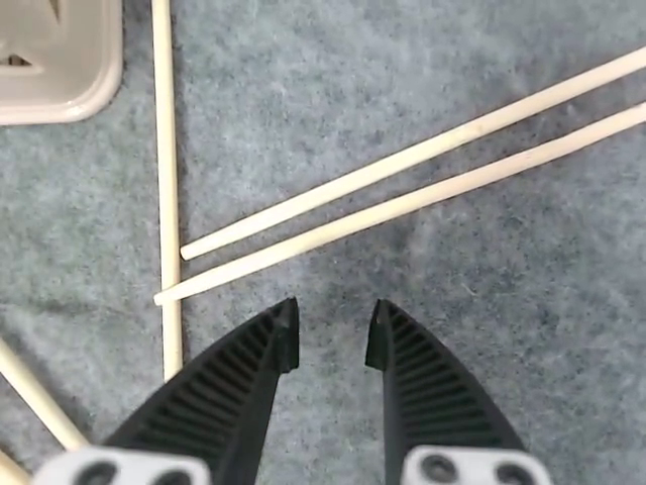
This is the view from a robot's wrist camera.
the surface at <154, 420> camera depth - 8.2 centimeters
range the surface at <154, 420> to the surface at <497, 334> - 10.4 centimeters
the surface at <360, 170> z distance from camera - 14.8 centimeters
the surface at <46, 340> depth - 15.0 centimeters
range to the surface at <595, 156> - 14.6 centimeters
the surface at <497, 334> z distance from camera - 14.4 centimeters
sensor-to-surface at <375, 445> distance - 14.3 centimeters
